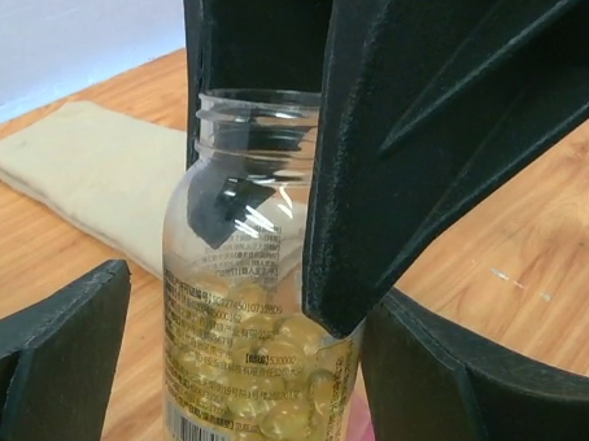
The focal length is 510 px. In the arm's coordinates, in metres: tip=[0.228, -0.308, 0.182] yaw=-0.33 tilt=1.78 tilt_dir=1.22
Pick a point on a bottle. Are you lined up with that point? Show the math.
Bottle: pixel (258, 381)
Going straight down, the gripper lands at: (240, 277)
Error right in the image ~ 0.005 m
Error up in the image ~ -0.044 m
Image right, in the arm's axes = (cos(yaw), sin(yaw)) = (cos(-0.33), sin(-0.33)) = (0.946, -0.324)
Image up, in the arm's axes = (-sin(yaw), cos(yaw)) = (0.324, 0.946)
Move = error right * image right + error up * image up = 0.005 * (0.946, -0.324) + (-0.044) * (0.324, 0.946) = (-0.010, -0.043) m
Goal = tip + move = (0.228, -0.308) + (-0.010, -0.043) = (0.218, -0.351) m
Distance to move = sqrt((-0.010)**2 + (-0.043)**2) = 0.044 m
Lined up (within 0.02 m)? 0.044 >= 0.02, so no
